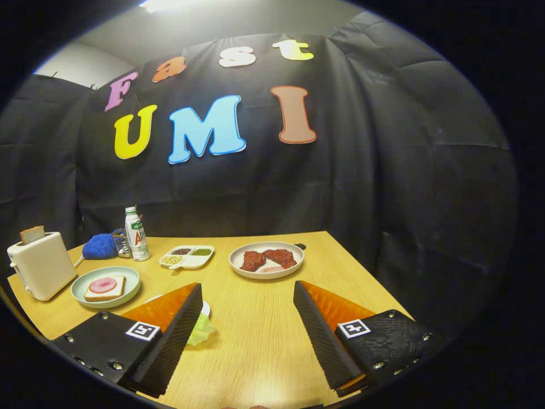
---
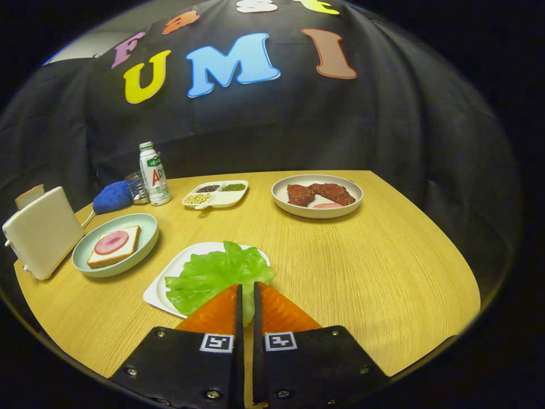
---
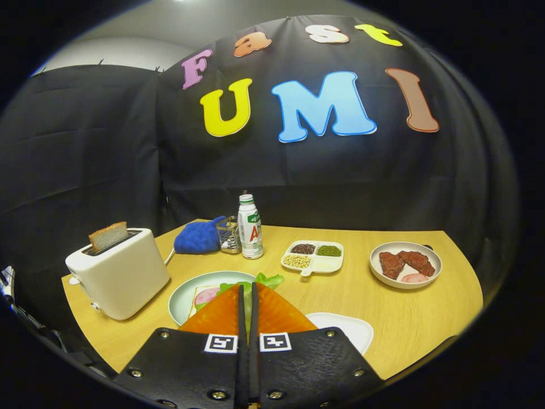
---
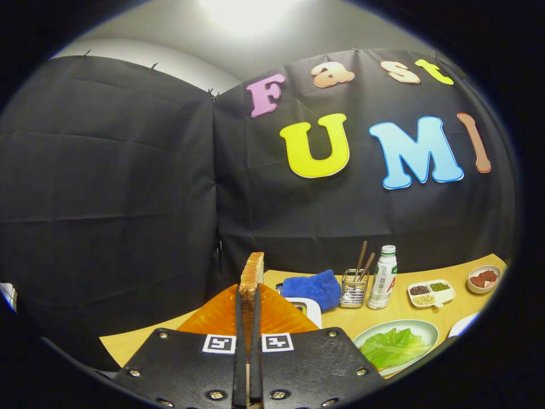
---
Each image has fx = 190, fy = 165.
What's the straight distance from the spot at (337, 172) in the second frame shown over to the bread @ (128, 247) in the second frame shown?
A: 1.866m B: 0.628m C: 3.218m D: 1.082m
B
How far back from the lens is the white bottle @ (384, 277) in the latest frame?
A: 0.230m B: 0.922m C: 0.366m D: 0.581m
C
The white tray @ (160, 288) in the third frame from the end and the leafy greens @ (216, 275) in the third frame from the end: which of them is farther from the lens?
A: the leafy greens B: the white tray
B
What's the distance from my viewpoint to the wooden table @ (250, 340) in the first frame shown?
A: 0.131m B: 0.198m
B
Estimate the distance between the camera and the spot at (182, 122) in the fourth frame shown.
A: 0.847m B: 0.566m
A
